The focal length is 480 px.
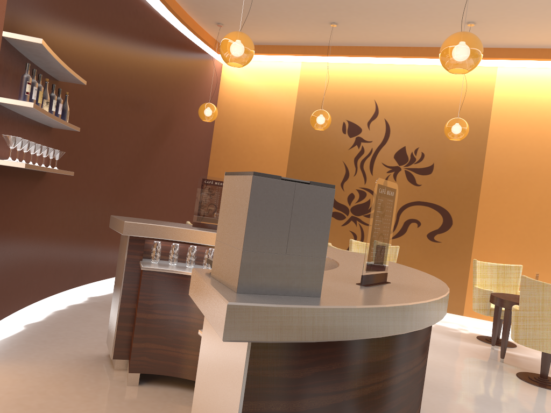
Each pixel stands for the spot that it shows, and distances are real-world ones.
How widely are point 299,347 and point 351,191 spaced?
6626 millimetres

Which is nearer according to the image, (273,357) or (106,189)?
(273,357)

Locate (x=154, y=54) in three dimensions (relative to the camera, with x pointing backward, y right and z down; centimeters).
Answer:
(-667, -170, -213)

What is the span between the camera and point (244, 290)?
1327 millimetres

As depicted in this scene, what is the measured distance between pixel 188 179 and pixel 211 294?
695 cm

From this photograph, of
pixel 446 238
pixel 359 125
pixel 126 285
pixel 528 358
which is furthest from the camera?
pixel 359 125

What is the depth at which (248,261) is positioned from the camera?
133 cm

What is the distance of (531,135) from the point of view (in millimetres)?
6953

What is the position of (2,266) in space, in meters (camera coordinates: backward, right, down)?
(-3.85, -2.20, 0.48)

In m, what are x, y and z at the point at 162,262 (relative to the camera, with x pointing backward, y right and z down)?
(-3.58, -0.85, 0.42)

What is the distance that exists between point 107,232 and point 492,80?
5941 millimetres

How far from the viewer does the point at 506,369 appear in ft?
16.2

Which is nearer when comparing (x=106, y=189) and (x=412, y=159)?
(x=106, y=189)

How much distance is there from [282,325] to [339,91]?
716cm

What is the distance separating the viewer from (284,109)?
8.29 meters

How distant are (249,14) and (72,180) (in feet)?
11.4

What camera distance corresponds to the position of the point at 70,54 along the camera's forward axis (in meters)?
4.66

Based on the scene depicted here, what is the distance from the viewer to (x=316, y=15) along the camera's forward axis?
6495mm

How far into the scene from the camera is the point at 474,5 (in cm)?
560

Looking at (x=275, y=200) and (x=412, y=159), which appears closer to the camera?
(x=275, y=200)

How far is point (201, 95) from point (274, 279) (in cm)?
726

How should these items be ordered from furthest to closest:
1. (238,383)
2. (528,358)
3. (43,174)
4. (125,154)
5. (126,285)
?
(125,154)
(528,358)
(43,174)
(126,285)
(238,383)

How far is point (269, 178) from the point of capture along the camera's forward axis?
1340mm
